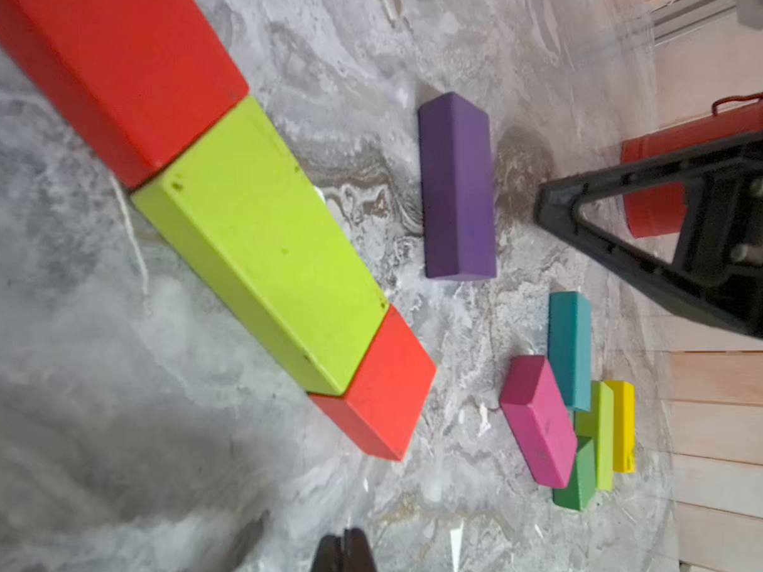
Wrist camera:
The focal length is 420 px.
**The lime brick @ column 234, row 208 — how wide is it in reality?**
For the lime brick @ column 234, row 208, the width is 1.2 inches.

**Depth comparison between the lime brick @ column 234, row 208 and the magenta block @ column 531, row 401: which is farther?**
Ranking the lime brick @ column 234, row 208 and the magenta block @ column 531, row 401 by depth, the farther comes out as the magenta block.

**The magenta block @ column 531, row 401: how long?**
Taking its longest dimension, the magenta block @ column 531, row 401 measures about 2.5 inches.

**Give the true size of the lime brick @ column 234, row 208 along its longest axis.**
A ruler laid along the lime brick @ column 234, row 208 would read about 2.3 inches.

